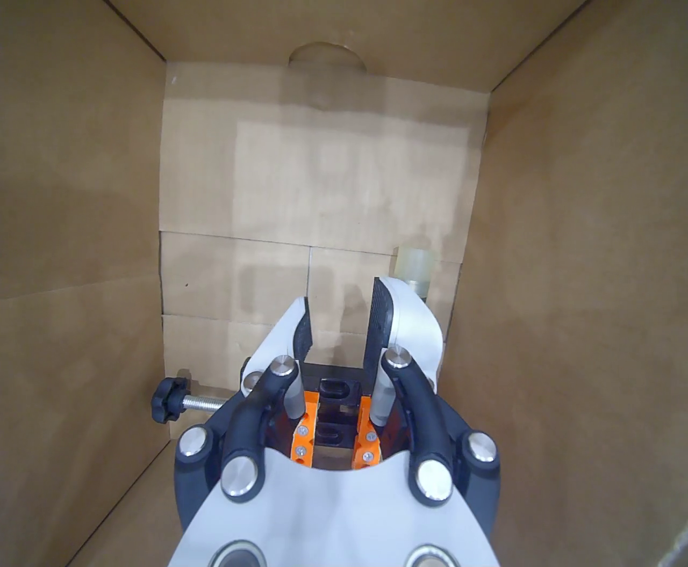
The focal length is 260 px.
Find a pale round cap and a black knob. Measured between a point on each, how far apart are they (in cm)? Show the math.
Pale round cap: at (413, 264), depth ≈ 18.9 cm
Black knob: at (169, 404), depth ≈ 18.6 cm
Gap across the image ≈ 20.2 cm
Depth gap = 18.9 - 18.6 = 0.3 cm
Distance = √(gap across the image² + depth gap²) = √(20.2² + 0.3²) = 20.2 cm
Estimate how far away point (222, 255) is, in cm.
18.5
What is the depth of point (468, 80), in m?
0.161
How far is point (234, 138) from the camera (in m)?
0.169
